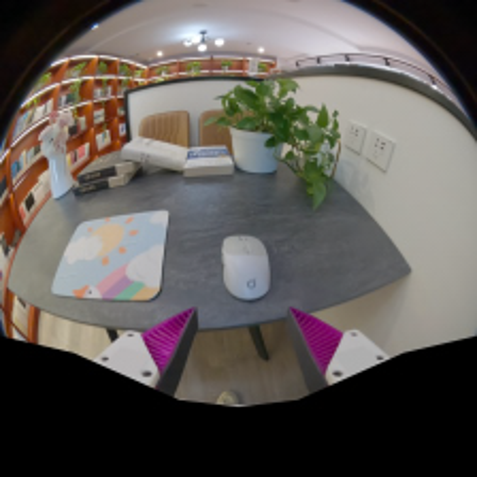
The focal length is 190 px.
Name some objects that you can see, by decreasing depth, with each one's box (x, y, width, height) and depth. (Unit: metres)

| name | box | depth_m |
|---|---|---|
| brown wooden chair | [138, 111, 52, 36] | 1.129 |
| brown wooden chair | [198, 109, 36, 46] | 0.981 |
| white book | [183, 147, 51, 30] | 0.514 |
| white book | [121, 136, 66, 34] | 0.451 |
| black book | [77, 151, 64, 34] | 0.439 |
| white wall socket | [345, 121, 21, 32] | 0.399 |
| green potted plant | [204, 79, 137, 130] | 0.387 |
| white wall socket | [364, 132, 32, 38] | 0.326 |
| colorful mouse pad | [51, 211, 117, 89] | 0.270 |
| white computer mouse | [221, 236, 49, 64] | 0.236 |

